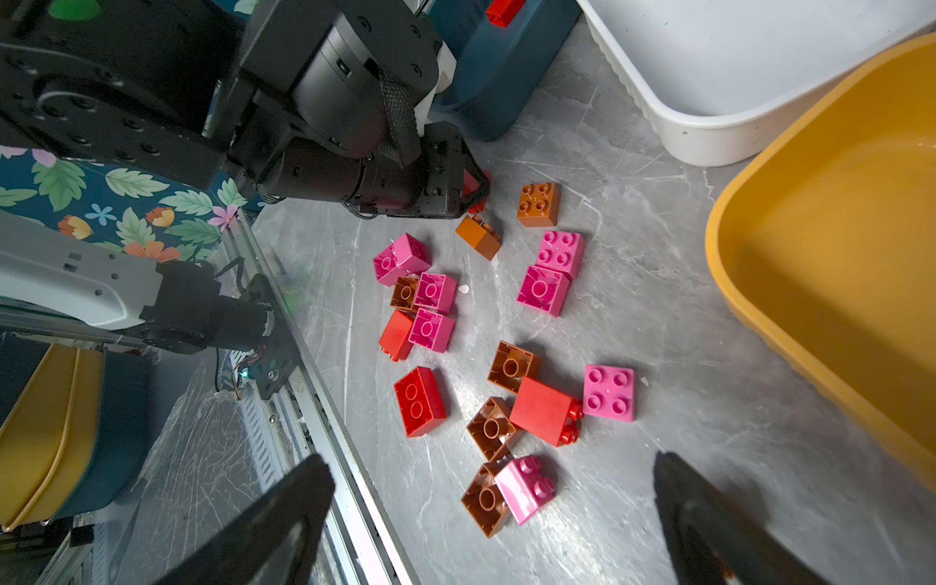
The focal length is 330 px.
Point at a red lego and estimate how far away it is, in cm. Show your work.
Pixel: (544, 409)
Edge pixels: (538, 436), (557, 391)
Apparent size = √((557 − 538)² + (436 − 391)²) = 49 px
Physical size ≈ 3.2 cm
Depth = focal length × physical size / apparent size = 330 × 3.2 / 49 = 21.6 cm
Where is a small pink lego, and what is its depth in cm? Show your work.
Pixel: (528, 490)
Edge pixels: (504, 499), (545, 477)
Apparent size = √((545 − 504)² + (499 − 477)²) = 47 px
Physical size ≈ 3.2 cm
Depth = focal length × physical size / apparent size = 330 × 3.2 / 47 = 22.5 cm
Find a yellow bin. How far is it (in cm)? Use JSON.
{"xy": [820, 236], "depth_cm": 20.1}
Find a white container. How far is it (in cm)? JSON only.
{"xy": [723, 68], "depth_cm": 26.3}
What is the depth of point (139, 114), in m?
0.132
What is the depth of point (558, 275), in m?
0.261
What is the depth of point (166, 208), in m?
0.585
